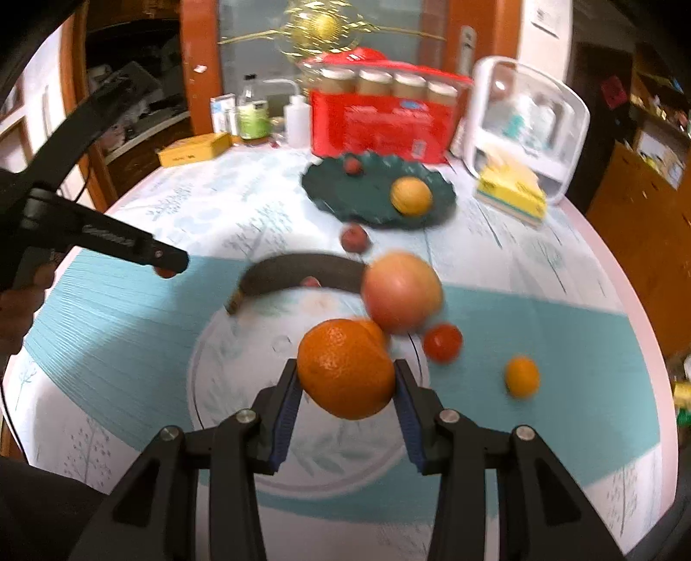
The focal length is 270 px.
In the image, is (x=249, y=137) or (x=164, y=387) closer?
(x=164, y=387)

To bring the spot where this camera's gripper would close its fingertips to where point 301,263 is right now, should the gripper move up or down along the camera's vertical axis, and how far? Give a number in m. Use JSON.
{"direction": "up", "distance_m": 0.068}

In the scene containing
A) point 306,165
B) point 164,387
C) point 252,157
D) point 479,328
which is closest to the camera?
point 164,387

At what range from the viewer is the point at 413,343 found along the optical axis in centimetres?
22.3

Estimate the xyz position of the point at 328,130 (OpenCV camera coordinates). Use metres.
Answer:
(-0.034, -0.318, 0.430)

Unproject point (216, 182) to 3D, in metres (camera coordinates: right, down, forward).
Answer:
(-0.247, -0.217, 0.423)

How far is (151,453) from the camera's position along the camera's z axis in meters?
0.05

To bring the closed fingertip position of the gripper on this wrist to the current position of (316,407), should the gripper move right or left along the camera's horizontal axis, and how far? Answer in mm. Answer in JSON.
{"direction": "left", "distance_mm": 24}

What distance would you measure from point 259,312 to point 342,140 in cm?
38.9

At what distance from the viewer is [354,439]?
17.0 cm

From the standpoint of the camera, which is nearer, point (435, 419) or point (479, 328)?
point (435, 419)

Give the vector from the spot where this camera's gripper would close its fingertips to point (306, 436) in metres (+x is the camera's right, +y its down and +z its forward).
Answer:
(-0.030, 0.064, 0.041)

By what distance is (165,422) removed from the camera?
0.16 meters

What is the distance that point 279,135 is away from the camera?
21.65 inches

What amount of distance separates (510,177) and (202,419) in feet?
1.74

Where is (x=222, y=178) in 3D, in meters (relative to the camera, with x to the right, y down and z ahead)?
(-0.243, -0.233, 0.437)

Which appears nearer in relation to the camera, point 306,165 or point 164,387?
point 164,387

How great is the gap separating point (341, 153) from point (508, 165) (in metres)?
0.32

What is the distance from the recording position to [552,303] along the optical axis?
0.846 feet

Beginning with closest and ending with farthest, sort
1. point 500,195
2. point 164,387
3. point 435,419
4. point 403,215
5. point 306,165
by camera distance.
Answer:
point 435,419 → point 164,387 → point 403,215 → point 500,195 → point 306,165

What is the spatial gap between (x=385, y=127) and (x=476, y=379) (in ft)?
1.49

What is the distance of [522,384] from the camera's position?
0.17 meters

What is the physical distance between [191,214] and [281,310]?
260mm

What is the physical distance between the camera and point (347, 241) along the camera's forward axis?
0.28 m

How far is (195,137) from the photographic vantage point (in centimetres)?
53.7

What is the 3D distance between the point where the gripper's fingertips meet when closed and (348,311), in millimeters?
117

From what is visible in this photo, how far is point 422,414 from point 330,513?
12.9cm
